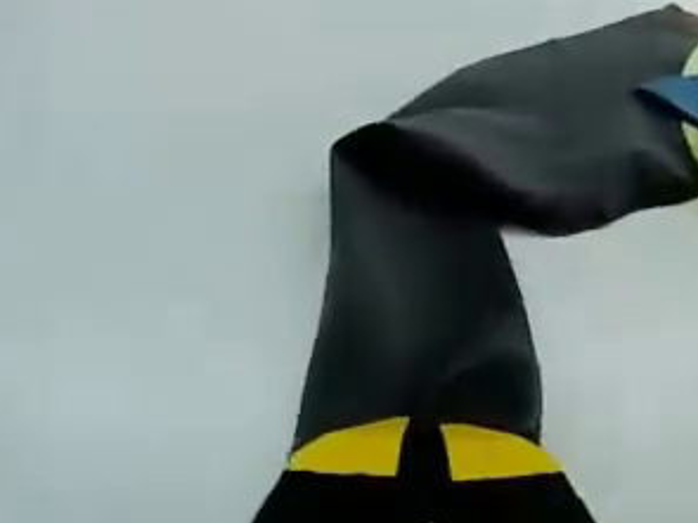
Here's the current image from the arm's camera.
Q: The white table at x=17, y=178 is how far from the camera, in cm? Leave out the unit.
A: 25.9
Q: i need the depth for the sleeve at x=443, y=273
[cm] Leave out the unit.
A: 16.8
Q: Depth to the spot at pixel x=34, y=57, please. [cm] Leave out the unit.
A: 37.8
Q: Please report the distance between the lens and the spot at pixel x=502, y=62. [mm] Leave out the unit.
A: 264
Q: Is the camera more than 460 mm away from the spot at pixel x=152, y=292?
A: no
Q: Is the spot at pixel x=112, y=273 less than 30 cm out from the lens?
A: yes
